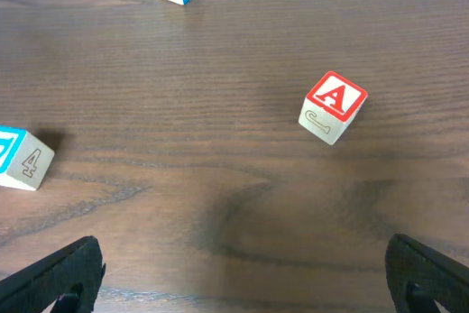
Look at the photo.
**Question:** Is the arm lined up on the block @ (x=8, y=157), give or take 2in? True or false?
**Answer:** False

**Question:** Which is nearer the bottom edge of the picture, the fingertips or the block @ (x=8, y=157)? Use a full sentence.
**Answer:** The fingertips are nearer the bottom of the picture than the block @ (x=8, y=157).

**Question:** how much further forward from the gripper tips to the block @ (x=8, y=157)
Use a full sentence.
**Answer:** The approach depth from the fingertips to the block @ (x=8, y=157) is about 7.9cm.

